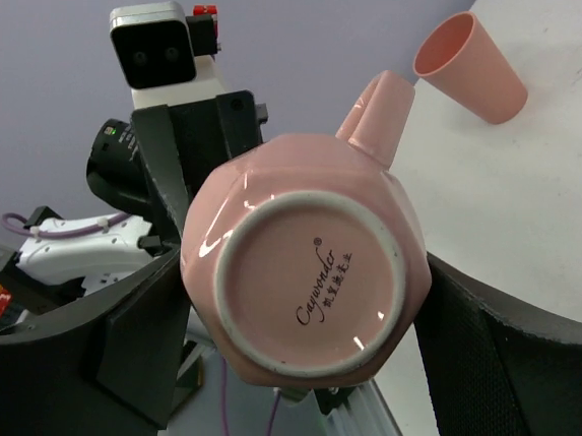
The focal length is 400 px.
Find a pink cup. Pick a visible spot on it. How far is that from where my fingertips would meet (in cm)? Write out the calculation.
Where the fingertips would meet: at (298, 246), depth ≈ 14.9 cm
Pink cup: at (307, 272), depth ≈ 9.6 cm
Forward = object depth - fingertip depth = 9.6 - 14.9 = -5.3 cm
Right of the fingertips ≈ 0.2 cm
Down from the fingertips ≈ 0.0 cm
Distance = sqrt(forward^2 + right^2 + down^2) = sqrt((-5.3)^2 + 0.2^2 + 0.0^2) = 5.3 cm
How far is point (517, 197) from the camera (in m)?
0.434
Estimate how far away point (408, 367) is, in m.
0.448
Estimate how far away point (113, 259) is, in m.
0.403
